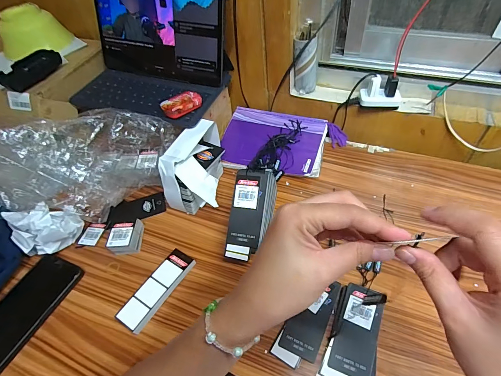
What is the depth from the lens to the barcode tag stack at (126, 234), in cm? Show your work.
Edges: (107, 237), (142, 237)
Physical span parallel to the image plane ≈ 5.5 cm
Span in pixels = 142 − 107 = 35 px
Focal length ≈ 290 px
Distance = focal length × physical span ÷ span in pixels = 290 × 5.5 ÷ 35 = 45.6 cm
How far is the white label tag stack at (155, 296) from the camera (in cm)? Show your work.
Edges: (185, 254), (124, 326)
Physical span parallel to the image plane ≈ 13.5 cm
Span in pixels = √((185 − 124)² + (326 − 254)²) = 94 px
Distance = focal length × physical span ÷ span in pixels = 290 × 13.5 ÷ 94 = 41.6 cm
